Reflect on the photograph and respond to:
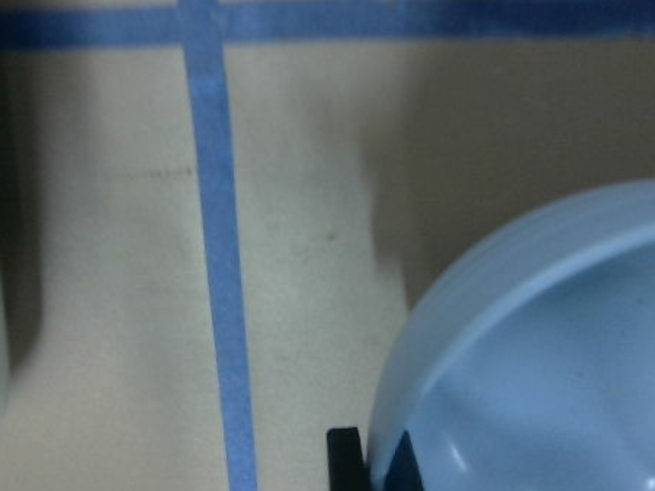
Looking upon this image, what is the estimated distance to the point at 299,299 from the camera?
0.657ft

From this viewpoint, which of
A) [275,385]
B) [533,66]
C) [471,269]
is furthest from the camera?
[275,385]

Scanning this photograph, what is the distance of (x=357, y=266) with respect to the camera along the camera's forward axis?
0.636 ft

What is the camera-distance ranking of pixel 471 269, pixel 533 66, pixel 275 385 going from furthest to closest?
pixel 275 385 → pixel 533 66 → pixel 471 269

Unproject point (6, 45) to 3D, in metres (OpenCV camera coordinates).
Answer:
(-0.082, -0.051, 0.169)

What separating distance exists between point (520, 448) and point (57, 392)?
14.7cm

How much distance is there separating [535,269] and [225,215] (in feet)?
0.306

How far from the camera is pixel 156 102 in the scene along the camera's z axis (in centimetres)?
17.4

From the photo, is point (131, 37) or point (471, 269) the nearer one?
point (471, 269)

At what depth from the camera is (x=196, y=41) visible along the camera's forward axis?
16.6 cm

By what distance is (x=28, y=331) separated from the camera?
0.212 meters

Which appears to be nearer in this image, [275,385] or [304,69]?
[304,69]

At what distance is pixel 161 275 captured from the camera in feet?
0.653

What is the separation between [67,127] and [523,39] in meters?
0.119

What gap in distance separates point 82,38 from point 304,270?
8.6 cm

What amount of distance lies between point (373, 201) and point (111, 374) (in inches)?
4.11

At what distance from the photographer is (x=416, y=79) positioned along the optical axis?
16.7cm

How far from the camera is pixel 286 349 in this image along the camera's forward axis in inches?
8.22

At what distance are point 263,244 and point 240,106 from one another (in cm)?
4.1

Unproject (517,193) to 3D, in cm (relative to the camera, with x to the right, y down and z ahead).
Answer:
(5.1, -1.4, 18.0)

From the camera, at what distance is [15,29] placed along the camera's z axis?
0.167 meters

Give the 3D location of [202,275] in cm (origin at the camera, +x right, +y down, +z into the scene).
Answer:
(-3.7, 0.9, 19.8)
